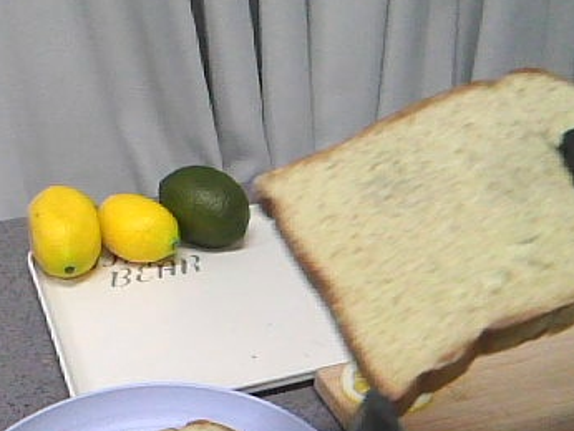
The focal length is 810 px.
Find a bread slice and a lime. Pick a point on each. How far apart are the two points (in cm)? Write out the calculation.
Bread slice: pixel (448, 241), depth ~ 30.9 cm
Lime: pixel (204, 199), depth ~ 69.1 cm
Offset in the image plane ~ 11.3 cm
Depth offset = 69.1 - 30.9 = 38.2 cm
Total distance = sqrt(offset in the image plane**2 + depth offset**2) = sqrt(11.3**2 + 38.2**2) = 39.8 cm
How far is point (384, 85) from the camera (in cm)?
86.5
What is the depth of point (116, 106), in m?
0.786
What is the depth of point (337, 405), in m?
0.514
